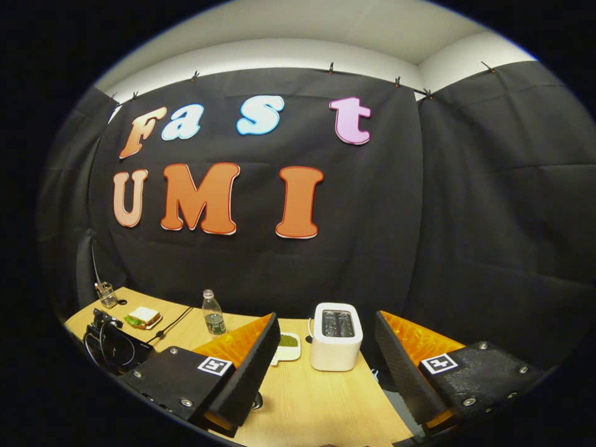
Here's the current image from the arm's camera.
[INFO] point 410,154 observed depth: 704mm
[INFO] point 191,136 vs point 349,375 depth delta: 340mm
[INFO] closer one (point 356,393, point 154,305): Point 356,393
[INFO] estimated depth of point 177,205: 723mm
